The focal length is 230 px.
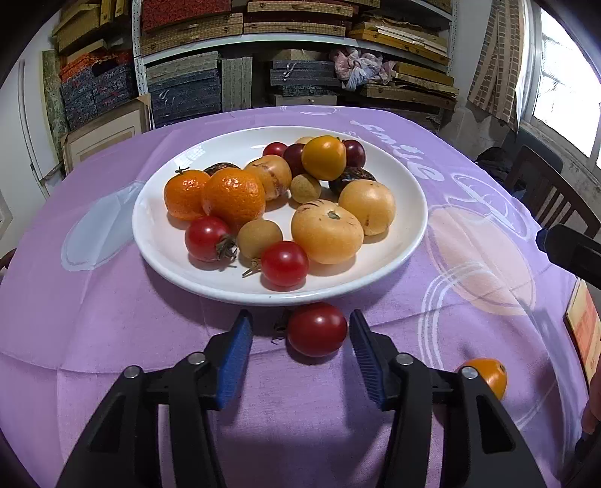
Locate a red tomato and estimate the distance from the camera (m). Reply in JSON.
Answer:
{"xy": [316, 329], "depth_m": 0.107}

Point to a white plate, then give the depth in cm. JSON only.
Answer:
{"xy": [409, 244], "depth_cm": 13.5}

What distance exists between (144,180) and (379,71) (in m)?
1.31

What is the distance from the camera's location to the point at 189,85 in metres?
0.84

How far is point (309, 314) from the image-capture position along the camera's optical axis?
111 millimetres

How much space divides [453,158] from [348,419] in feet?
1.52

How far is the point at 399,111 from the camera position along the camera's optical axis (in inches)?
43.00

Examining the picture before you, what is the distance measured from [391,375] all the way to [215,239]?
12.0 cm

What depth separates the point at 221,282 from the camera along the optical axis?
133 mm

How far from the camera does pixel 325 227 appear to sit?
0.13m

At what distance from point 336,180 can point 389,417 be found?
0.601ft

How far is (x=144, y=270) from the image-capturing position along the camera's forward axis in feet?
0.51

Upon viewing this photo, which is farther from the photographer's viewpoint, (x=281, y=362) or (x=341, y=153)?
(x=341, y=153)

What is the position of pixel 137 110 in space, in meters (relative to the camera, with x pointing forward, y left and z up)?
(0.763, 0.819, 0.723)

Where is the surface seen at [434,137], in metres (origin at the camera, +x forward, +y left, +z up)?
(0.437, -0.321, 0.285)

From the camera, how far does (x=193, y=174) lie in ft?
0.54

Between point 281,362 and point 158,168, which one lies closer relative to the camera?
point 281,362

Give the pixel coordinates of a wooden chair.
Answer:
(544, 195)

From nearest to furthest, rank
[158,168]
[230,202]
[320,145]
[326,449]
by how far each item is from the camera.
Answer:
[326,449], [230,202], [320,145], [158,168]

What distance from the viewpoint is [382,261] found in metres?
0.14
